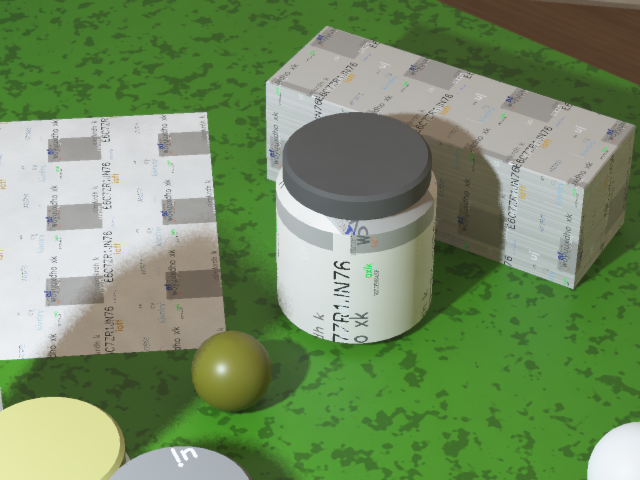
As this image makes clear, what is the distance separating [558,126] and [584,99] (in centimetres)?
14.4

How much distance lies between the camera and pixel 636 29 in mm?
2873

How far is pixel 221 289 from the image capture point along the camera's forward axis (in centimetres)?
109.1

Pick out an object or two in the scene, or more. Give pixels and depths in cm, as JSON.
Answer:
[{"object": "ball", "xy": [231, 371], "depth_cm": 99.2}, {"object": "jar", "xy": [355, 228], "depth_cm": 100.5}]

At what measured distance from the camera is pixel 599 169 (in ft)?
3.49

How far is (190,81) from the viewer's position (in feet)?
4.08

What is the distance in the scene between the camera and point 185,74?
1.25 m

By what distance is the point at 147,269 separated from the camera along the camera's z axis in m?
1.10

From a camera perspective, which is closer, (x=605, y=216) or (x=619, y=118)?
(x=605, y=216)

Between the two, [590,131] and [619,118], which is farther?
[619,118]

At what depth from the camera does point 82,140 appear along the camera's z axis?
1.20 meters

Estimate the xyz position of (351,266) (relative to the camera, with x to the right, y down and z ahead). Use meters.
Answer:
(0.016, 0.013, 1.017)

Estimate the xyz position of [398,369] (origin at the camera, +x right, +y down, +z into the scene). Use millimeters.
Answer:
(40, 66, 1043)

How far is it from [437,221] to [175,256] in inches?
5.66

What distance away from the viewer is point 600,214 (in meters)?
1.09

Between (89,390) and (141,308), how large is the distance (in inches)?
2.63

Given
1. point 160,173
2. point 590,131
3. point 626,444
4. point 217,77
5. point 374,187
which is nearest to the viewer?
point 626,444

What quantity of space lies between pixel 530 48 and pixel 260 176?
212 millimetres
